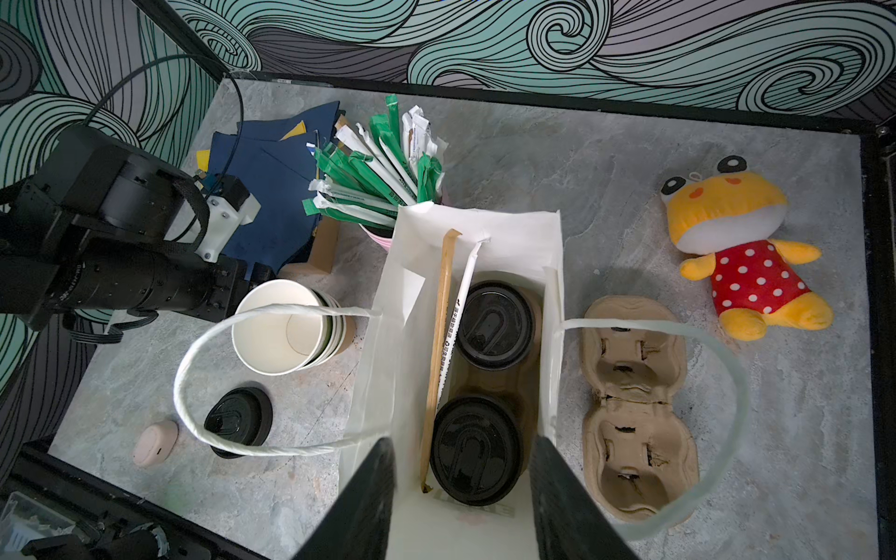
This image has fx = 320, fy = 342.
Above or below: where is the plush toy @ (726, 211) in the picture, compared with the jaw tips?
Above
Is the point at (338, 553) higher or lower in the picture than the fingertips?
Lower
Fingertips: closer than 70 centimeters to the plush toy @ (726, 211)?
Yes
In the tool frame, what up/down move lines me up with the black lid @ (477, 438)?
15.9 centimeters down
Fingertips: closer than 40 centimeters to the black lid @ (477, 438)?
Yes
